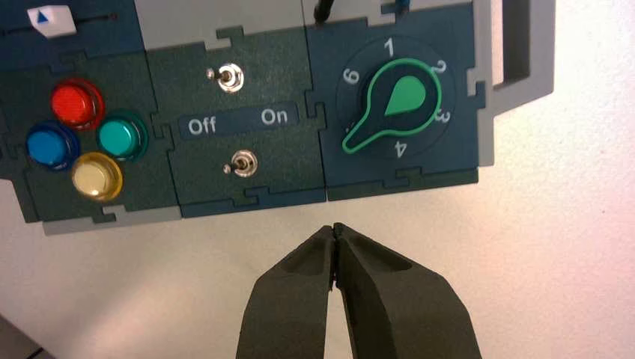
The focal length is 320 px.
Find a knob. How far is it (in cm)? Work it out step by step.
Pixel: (396, 104)
Endpoints: (364, 97), (425, 128)
Size in pixels = √((425 − 364)² + (128 − 97)²) = 68 px
Actual size ≈ 3.9 cm
Distance = focal length × actual size / size in pixels = 320 × 3.9 / 68 = 18.4 cm
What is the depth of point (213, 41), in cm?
19.3
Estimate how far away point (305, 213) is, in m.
0.304
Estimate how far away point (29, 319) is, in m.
0.337
